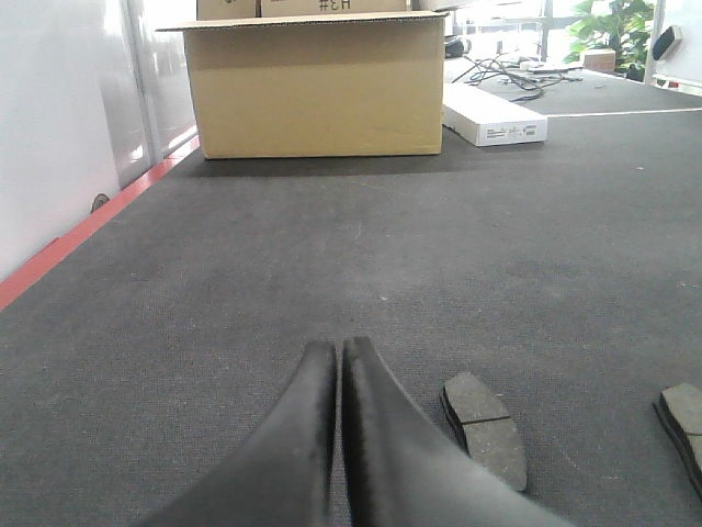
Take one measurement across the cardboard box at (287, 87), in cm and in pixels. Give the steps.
Physical span: about 45.6 cm
Endpoints: (192, 91), (442, 82)
Span in the image = sqrt((442 - 192)^2 + (91 - 82)^2) = 250 px
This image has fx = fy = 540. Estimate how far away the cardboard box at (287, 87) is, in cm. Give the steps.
Depth = focal length * physical span / span in the image = 540 * 45.6 / 250 = 98.5 cm
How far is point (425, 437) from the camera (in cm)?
7.9
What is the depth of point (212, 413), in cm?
37.8
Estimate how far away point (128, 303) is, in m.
0.53
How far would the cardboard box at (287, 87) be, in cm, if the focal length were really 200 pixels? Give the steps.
Depth = focal length * physical span / span in the image = 200 * 45.6 / 250 = 36.5 cm
